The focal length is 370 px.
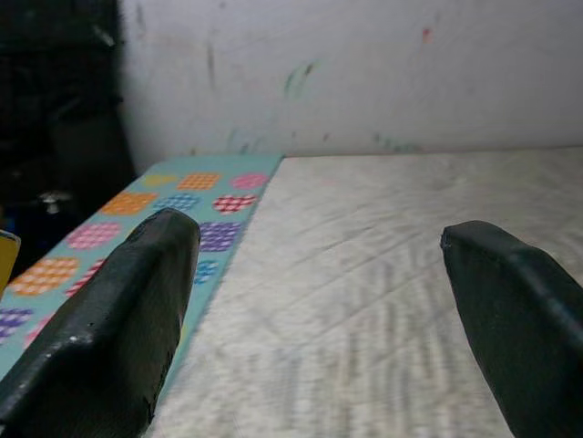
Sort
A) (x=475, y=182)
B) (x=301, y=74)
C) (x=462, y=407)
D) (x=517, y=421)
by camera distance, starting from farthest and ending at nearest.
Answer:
(x=301, y=74), (x=475, y=182), (x=462, y=407), (x=517, y=421)

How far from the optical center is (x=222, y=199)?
1.090m

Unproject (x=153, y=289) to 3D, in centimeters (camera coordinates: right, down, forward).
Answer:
(-2.6, 1.4, 6.9)

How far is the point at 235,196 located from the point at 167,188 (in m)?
0.249

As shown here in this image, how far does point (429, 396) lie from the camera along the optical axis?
1.597ft

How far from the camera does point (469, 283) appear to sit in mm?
90

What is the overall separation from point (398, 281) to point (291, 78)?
871 millimetres

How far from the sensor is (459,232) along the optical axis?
96 millimetres

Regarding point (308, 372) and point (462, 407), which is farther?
point (308, 372)

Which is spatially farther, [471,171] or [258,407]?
[471,171]

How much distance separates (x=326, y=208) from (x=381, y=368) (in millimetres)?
524

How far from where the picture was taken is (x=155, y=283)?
0.230 feet

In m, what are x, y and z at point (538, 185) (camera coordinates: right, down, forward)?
(0.680, -0.080, 1.013)

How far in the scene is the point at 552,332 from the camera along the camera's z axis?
2.45 inches

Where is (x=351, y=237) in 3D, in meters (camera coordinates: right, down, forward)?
(0.140, 0.052, 0.856)

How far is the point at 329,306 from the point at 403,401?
0.684ft

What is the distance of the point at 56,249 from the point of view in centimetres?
91.8

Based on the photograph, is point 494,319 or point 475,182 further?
point 475,182

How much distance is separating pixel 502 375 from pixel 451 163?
124.6 centimetres

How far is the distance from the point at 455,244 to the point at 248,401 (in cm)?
49.1

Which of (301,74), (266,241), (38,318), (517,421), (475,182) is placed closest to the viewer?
(517,421)

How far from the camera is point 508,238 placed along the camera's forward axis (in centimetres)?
8.4

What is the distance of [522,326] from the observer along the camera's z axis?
70mm
